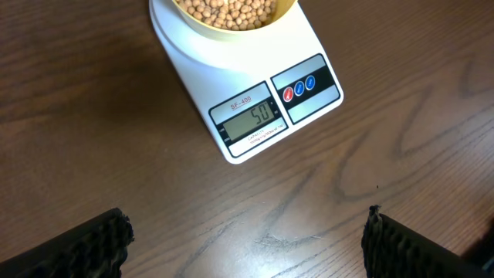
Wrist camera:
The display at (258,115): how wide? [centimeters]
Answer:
1.9 cm
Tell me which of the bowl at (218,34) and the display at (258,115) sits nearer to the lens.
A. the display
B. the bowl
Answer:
B
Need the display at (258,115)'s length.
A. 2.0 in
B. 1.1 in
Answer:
A
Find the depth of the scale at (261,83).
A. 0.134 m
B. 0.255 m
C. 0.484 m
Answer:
B
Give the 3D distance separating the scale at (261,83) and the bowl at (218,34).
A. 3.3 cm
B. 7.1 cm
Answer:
B
